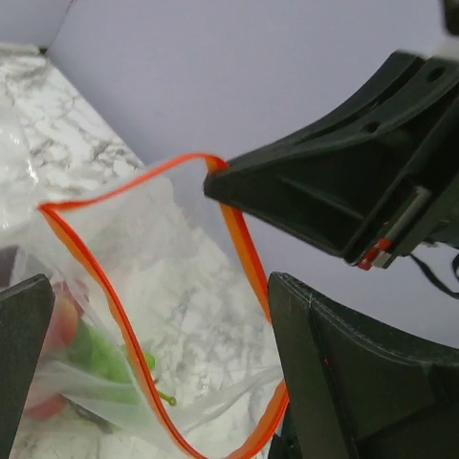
The gripper must shift which way to line up with the orange zip strip, left or right?
right

Need depth of the orange zip strip from the camera. Give it in centimetres.
roughly 20.9 centimeters

